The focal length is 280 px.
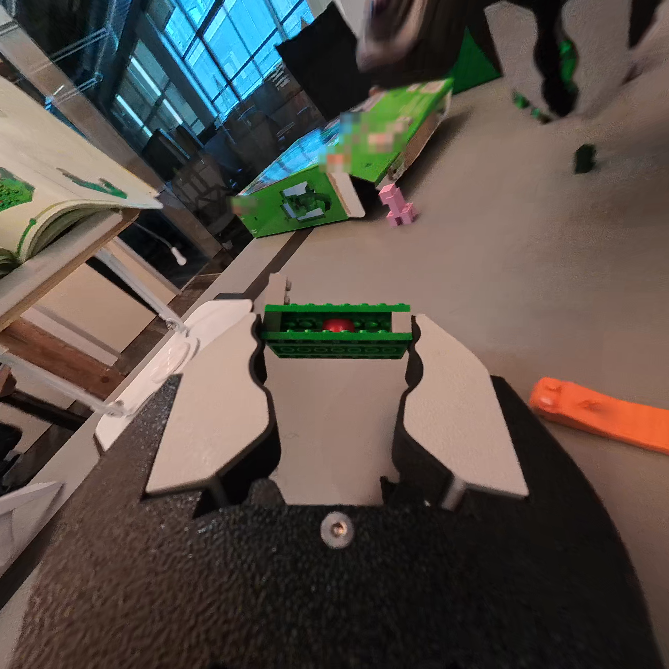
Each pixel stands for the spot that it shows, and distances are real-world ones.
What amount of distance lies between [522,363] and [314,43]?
5.010ft

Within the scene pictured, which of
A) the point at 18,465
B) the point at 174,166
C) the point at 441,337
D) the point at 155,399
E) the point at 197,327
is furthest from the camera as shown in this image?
the point at 174,166

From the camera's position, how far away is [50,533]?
0.274 meters

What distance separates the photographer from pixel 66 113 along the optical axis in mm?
2598

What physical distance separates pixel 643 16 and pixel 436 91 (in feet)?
0.968

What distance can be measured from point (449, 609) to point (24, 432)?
4.057 metres

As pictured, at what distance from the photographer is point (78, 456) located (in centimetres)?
35.1

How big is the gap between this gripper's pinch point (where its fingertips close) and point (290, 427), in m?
0.101

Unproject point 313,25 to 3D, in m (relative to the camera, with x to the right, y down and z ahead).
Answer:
(-0.083, -1.238, 1.125)

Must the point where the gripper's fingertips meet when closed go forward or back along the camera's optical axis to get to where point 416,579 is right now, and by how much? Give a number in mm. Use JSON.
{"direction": "back", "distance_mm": 100}

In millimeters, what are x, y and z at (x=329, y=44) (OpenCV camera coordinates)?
(-19, -1193, 1156)

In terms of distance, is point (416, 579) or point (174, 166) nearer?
point (416, 579)

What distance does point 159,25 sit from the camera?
3939mm

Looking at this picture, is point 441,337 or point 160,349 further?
point 160,349

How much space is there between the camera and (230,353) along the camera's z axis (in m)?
0.098

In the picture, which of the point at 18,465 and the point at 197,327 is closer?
the point at 197,327

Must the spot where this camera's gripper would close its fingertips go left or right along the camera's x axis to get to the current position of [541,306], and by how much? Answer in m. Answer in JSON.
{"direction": "right", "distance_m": 0.118}

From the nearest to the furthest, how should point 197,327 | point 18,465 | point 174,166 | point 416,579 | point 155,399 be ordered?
point 416,579 → point 155,399 → point 197,327 → point 18,465 → point 174,166

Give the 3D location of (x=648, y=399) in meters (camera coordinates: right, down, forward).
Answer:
(0.126, 0.026, 0.113)

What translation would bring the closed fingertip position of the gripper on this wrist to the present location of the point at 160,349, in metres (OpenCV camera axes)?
(-0.268, 0.032, 0.286)

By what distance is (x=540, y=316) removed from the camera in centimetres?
15.7

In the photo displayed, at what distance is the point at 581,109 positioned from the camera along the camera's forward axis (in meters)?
0.175

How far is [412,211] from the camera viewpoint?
0.291 metres

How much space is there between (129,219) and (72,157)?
0.244ft

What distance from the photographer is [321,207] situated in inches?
15.05

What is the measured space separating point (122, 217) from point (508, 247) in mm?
395

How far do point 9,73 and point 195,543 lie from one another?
448.9 cm
